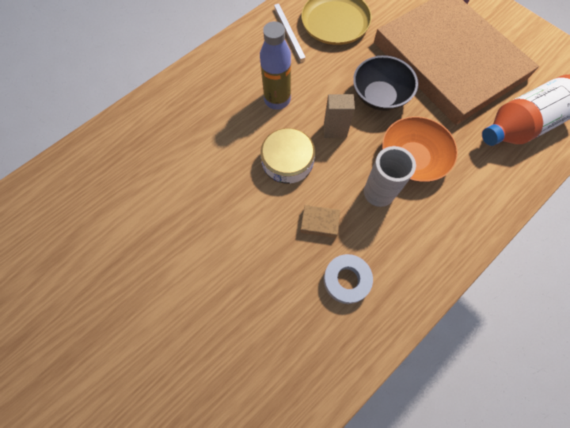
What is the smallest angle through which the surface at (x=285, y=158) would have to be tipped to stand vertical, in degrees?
approximately 90 deg
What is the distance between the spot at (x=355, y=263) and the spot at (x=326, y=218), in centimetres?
approximately 7.8 cm
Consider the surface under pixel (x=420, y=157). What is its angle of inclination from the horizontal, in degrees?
approximately 0 deg
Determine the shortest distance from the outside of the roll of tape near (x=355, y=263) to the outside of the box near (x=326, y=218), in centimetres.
approximately 3.1 cm
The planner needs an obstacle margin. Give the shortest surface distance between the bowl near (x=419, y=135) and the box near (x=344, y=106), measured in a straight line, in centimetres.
approximately 5.5 cm
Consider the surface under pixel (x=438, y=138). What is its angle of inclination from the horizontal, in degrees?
approximately 38 deg
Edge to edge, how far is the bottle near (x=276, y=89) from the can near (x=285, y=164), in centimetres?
approximately 6.0 cm
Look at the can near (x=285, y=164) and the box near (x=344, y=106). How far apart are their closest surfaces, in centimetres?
approximately 3.2 cm
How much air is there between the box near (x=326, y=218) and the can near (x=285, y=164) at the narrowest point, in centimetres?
approximately 4.5 cm
